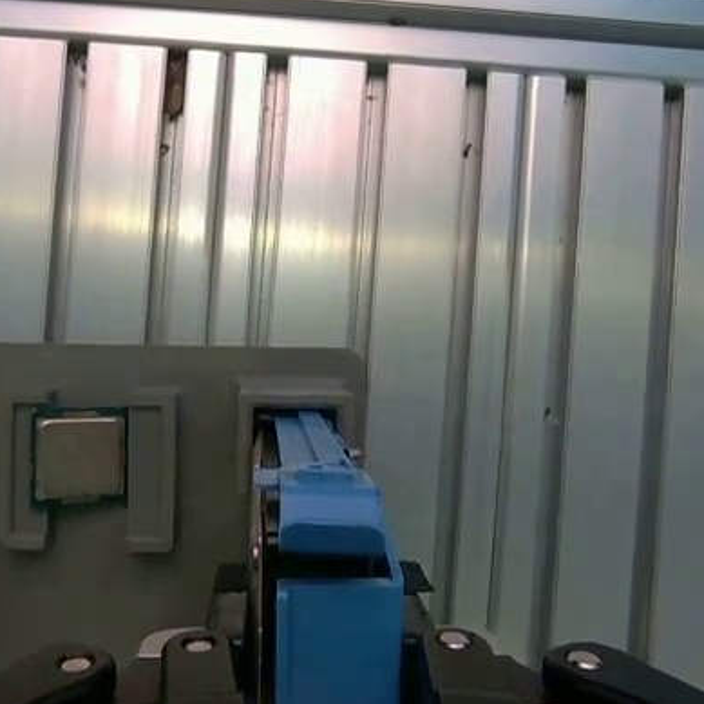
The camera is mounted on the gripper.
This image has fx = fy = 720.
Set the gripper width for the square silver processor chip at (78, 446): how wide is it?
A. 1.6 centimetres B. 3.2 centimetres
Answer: B.
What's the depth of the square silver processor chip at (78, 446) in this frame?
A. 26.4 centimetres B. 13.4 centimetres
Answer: A.
